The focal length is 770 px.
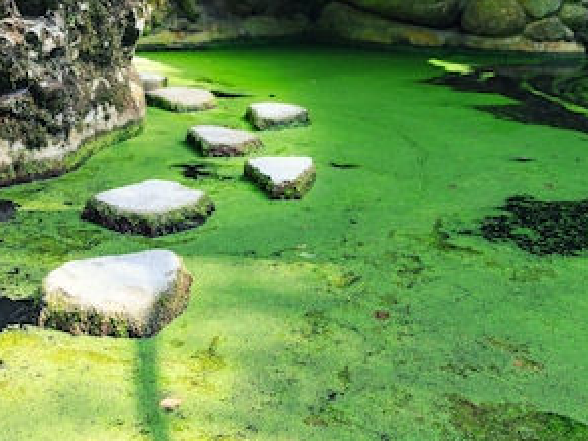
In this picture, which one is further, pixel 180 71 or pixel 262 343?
pixel 180 71

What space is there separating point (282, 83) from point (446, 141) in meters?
1.55

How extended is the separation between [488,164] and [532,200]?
1.36 feet

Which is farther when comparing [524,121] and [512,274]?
[524,121]

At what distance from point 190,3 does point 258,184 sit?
4.02 m

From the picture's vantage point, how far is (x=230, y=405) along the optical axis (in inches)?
50.9

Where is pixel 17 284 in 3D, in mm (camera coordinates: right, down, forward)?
(-618, 142, 1703)

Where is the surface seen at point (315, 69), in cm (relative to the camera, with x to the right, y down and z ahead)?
(14, -99, 499)

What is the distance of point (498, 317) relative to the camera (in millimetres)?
1648

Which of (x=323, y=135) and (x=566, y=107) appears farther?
(x=566, y=107)

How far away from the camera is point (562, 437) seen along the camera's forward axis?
4.10 feet

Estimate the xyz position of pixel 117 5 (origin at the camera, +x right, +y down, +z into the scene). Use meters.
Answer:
(-0.68, -0.83, 2.89)

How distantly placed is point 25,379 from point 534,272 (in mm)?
1187

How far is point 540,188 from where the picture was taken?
2561mm

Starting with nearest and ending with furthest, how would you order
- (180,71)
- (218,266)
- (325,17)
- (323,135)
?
(218,266), (323,135), (180,71), (325,17)

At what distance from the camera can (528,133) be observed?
10.9ft

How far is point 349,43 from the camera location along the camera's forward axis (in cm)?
656

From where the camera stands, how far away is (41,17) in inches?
96.5

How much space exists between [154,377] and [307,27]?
594 cm

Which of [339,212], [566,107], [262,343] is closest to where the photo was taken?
[262,343]

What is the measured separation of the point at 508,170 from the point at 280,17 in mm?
4445

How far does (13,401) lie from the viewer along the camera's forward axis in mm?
1277

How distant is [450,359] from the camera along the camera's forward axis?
4.82 feet
